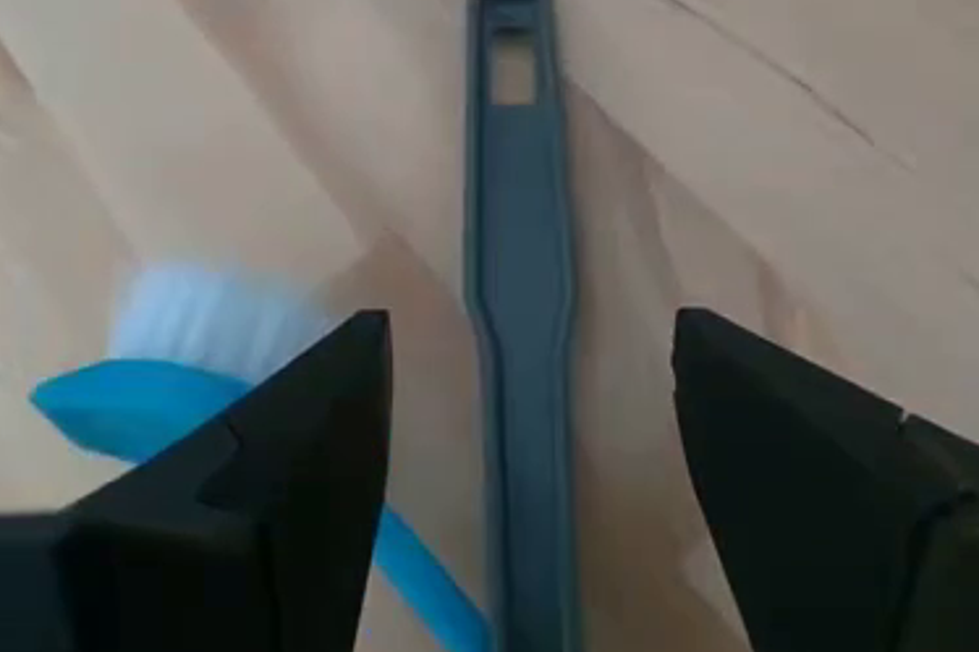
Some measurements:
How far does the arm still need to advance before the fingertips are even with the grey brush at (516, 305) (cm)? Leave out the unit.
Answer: 4.2
